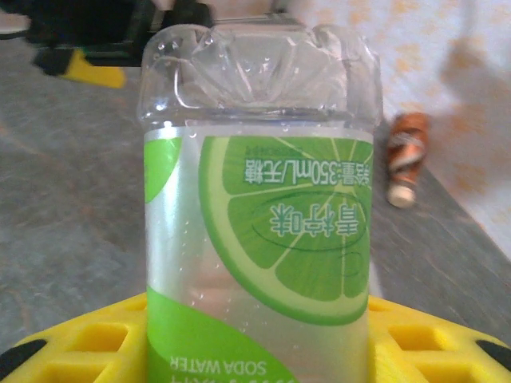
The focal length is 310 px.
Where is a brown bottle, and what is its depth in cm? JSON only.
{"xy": [406, 152], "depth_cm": 47.3}
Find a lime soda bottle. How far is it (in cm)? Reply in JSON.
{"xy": [259, 223], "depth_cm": 5.9}
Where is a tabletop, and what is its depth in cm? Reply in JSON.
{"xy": [72, 191], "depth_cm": 36.6}
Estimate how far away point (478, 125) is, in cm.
45.9
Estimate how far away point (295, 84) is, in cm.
6.3
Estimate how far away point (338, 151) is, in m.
0.06
